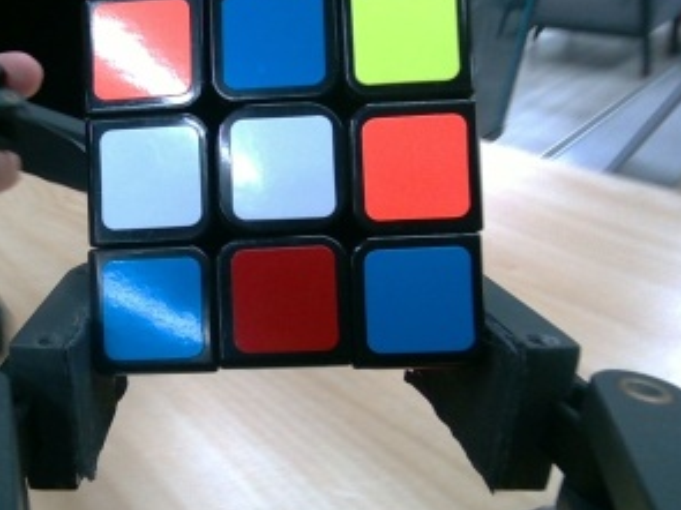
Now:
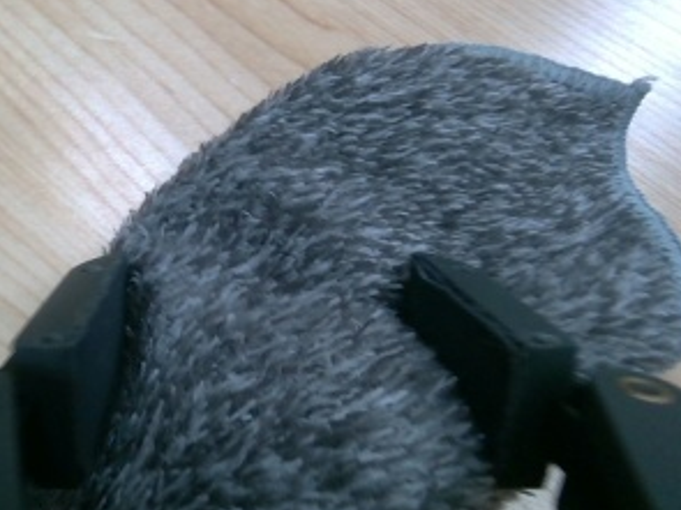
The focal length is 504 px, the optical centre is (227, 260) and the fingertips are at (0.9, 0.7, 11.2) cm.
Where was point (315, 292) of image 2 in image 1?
out of view
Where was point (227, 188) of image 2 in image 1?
out of view
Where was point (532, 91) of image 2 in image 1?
out of view
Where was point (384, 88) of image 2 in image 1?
out of view
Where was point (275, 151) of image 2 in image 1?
out of view
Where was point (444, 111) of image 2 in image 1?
out of view
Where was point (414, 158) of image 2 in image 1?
out of view
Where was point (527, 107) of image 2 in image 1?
out of view
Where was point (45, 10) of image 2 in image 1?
[304, 471]
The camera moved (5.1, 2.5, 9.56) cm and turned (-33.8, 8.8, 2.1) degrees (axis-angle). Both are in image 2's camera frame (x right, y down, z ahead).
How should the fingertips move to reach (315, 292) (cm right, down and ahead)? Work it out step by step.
Same point in image 1: out of view, so can't triangulate
Estimated depth: about 9.1 cm
Right of the camera = (x - centre x) * depth / focal length = (315 - 227) * 9.1 / 504 = 1.6 cm
Down from the camera = (y - centre y) * depth / focal length = (292 - 260) * 9.1 / 504 = 0.6 cm
Offset = (right, down, depth) - fingertips = (1.6, 0.6, 9.1) - (0.9, 0.7, 11.2) = (0.7, -0.1, -2.1) cm
Between the fingers? yes
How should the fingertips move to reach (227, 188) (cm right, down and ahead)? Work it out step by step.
Same point in image 1: out of view, so can't triangulate
Estimated depth: about 10.1 cm
Right of the camera = (x - centre x) * depth / focal length = (227 - 227) * 10.1 / 504 = 0.0 cm
Down from the camera = (y - centre y) * depth / focal length = (188 - 260) * 10.1 / 504 = -1.4 cm
Offset = (right, down, depth) - fingertips = (0.0, -1.4, 10.1) - (0.9, 0.7, 11.2) = (-0.9, -2.1, -1.1) cm
Between the fingers? no
